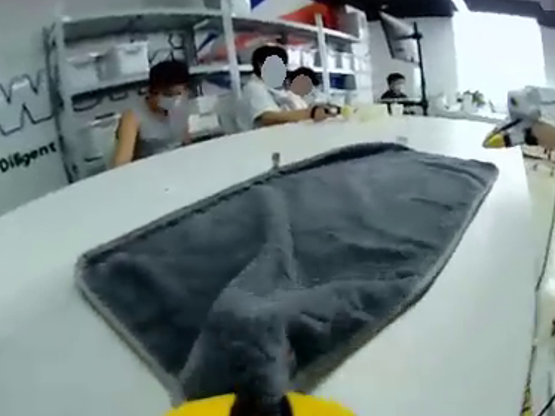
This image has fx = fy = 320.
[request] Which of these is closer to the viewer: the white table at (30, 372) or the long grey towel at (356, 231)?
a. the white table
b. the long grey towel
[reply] a
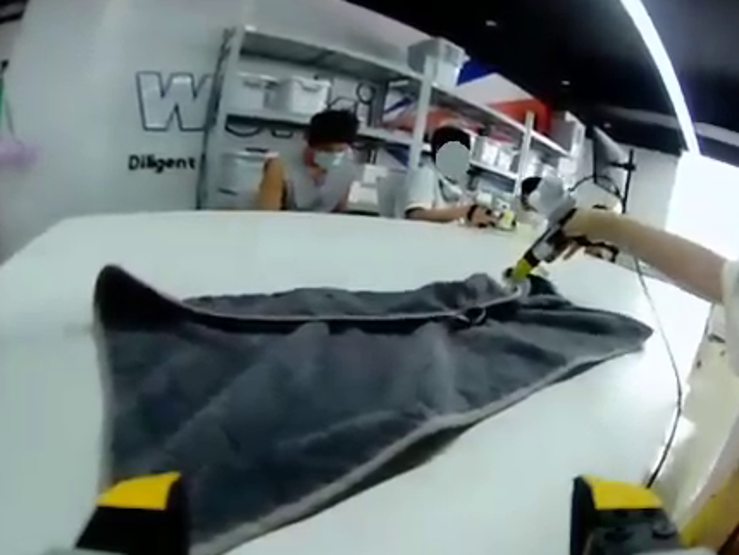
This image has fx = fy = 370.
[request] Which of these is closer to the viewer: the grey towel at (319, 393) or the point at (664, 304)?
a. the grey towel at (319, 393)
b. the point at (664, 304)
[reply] a
